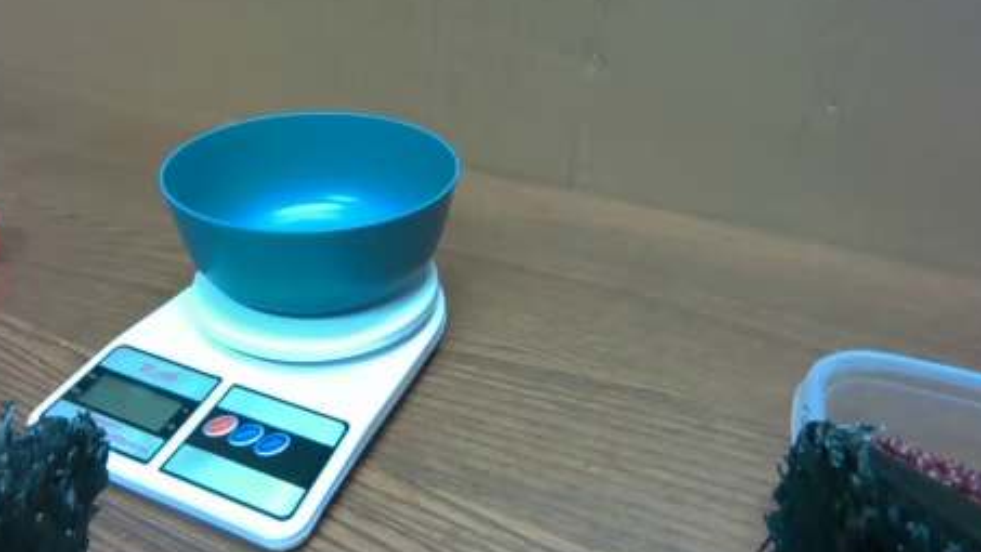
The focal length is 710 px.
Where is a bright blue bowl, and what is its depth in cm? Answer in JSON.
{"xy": [308, 191], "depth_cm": 47.8}
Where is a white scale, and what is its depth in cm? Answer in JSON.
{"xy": [241, 397], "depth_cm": 34.2}
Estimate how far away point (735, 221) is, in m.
0.60
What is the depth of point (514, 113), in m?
0.65
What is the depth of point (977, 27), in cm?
48.7
